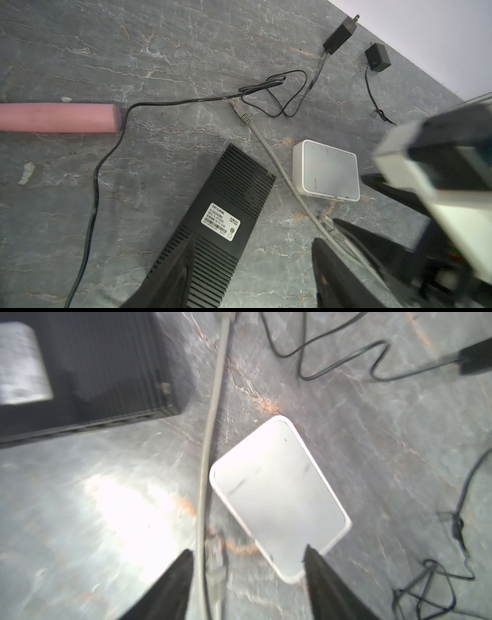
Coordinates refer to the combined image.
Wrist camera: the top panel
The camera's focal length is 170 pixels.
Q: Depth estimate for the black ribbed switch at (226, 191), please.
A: about 18.1 cm
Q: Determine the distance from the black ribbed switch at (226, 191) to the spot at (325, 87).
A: about 26.4 cm
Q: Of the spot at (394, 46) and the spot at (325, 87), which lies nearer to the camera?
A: the spot at (325, 87)
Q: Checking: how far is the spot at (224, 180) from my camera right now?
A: about 18.3 cm
